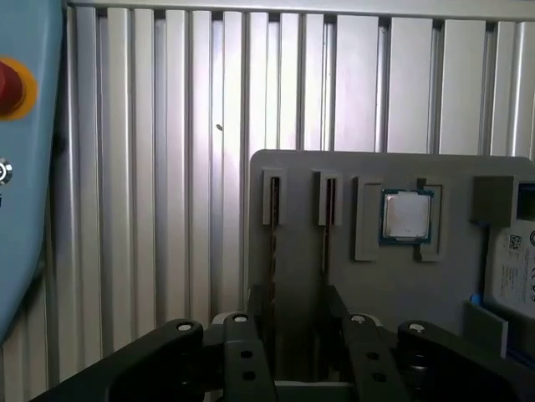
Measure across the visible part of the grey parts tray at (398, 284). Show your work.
Real size: about 17.1 cm
Edges: (249, 252), (482, 258)
Apparent size = sqrt((482 - 249)^2 + (258 - 252)^2) = 233 px
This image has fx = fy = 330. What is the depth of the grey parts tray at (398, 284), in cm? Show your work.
Distance = focal length * real size / apparent size = 330 * 17.1 / 233 = 24.2 cm
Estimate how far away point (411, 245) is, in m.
0.238
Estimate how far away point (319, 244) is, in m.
0.235
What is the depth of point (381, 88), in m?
0.237
